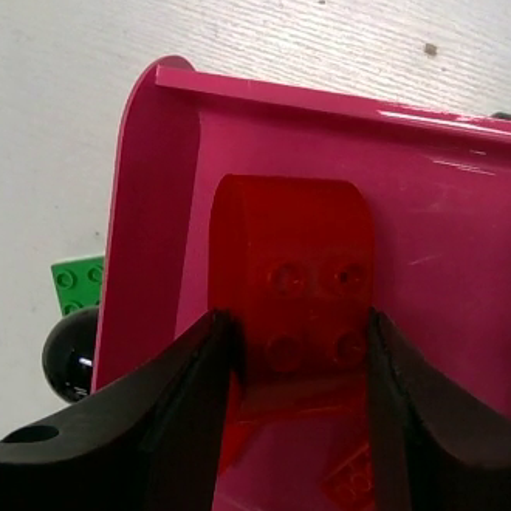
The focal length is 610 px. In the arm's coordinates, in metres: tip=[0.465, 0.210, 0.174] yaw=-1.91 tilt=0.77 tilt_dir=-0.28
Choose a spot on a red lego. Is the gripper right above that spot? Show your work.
Red lego: pixel (294, 279)
Going straight down, the gripper lands at: (299, 324)
Gap right in the image ≈ 0.000 m
Gap up in the image ≈ 0.013 m
Image right, in the arm's axes = (cos(yaw), sin(yaw)) = (cos(-1.91), sin(-1.91)) = (-0.333, -0.943)
Image up, in the arm's axes = (-sin(yaw), cos(yaw)) = (0.943, -0.333)
Move = gap right * image right + gap up * image up = 0.000 * (-0.333, -0.943) + 0.013 * (0.943, -0.333) = (0.012, -0.004) m
New position = tip + move = (0.465, 0.210) + (0.012, -0.004) = (0.477, 0.206) m
Length of the move = sqrt(0.012^2 + (-0.004)^2) = 0.013 m
Lined up (within 0.02 m)? 0.013 < 0.02, so yes
